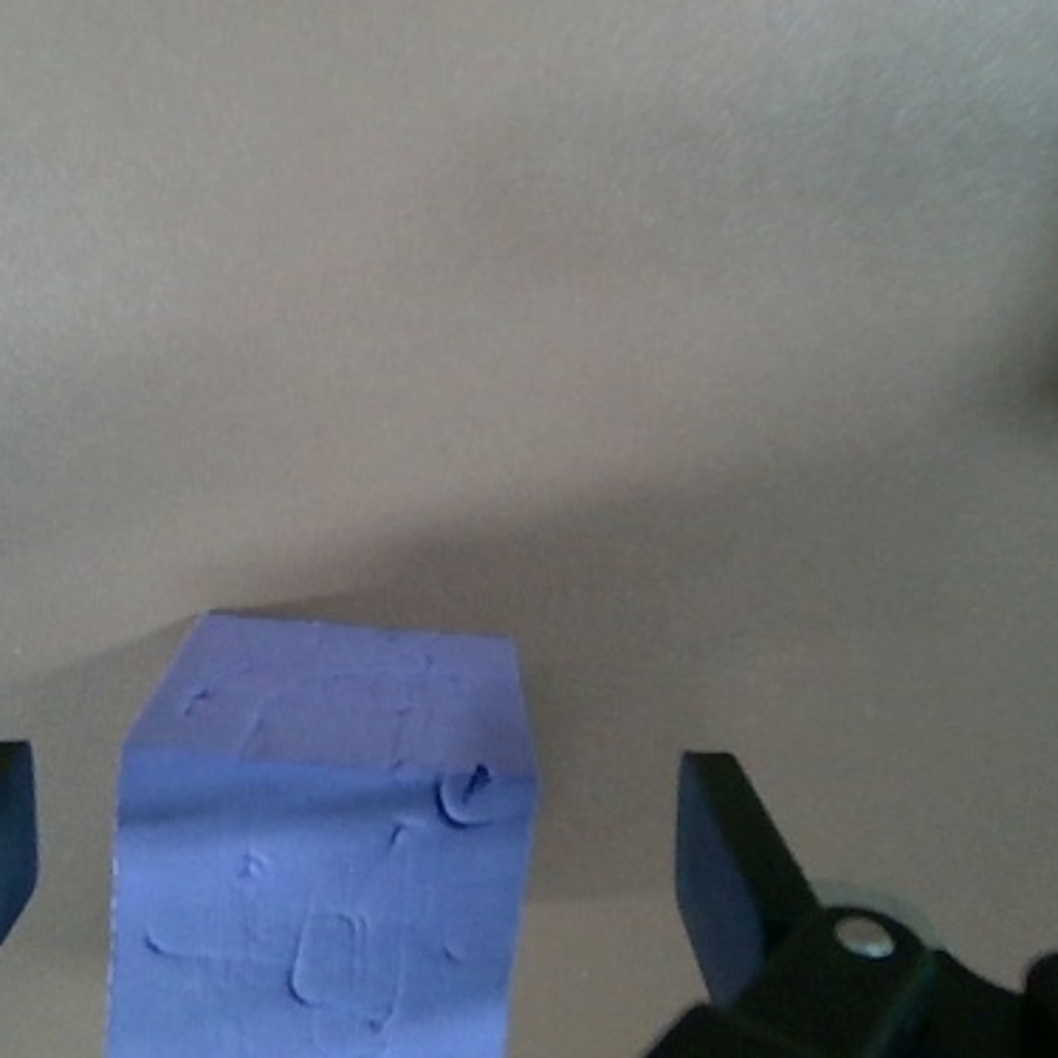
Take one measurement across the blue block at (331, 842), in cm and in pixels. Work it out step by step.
Physical size ≈ 6.0 cm
Opposite edges: (117, 834), (528, 850)
Apparent size = √((528 − 117)² + (850 − 834)²) = 411 px
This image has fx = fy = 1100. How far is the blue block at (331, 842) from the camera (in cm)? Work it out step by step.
Distance from the camera = focal length × physical size ÷ apparent size = 1100 × 6.0 ÷ 411 = 16.1 cm
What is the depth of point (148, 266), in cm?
20.3
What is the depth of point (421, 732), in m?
0.170
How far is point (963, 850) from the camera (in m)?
0.223
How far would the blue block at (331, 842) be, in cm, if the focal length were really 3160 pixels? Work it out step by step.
Distance from the camera = focal length × physical size ÷ apparent size = 3160 × 6.0 ÷ 411 = 46.1 cm
